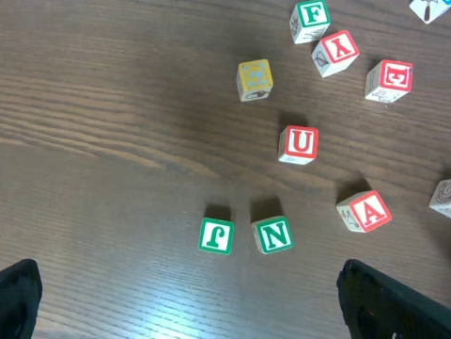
distance, fingertips to the green-edged cube at (x=216, y=229)	19.6 centimetres
the yellow-faced cube at (x=254, y=74) along-axis offset from fingertips	25.2 centimetres
required lateral move for the yellow-faced cube at (x=254, y=74)	Right
Cam view up-or-down from the tool axis for the yellow-faced cube at (x=254, y=74)	Up
